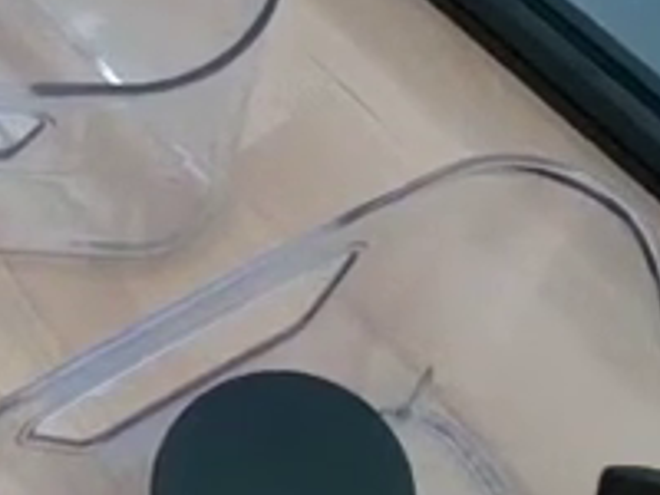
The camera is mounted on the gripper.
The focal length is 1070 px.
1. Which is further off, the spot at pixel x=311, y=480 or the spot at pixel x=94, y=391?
the spot at pixel x=94, y=391
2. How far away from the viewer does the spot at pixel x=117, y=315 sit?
about 30.4 cm
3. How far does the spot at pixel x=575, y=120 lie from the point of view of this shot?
about 35.7 cm
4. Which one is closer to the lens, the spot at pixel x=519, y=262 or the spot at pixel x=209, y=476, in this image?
the spot at pixel x=209, y=476
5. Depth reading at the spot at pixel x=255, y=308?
about 31.1 cm
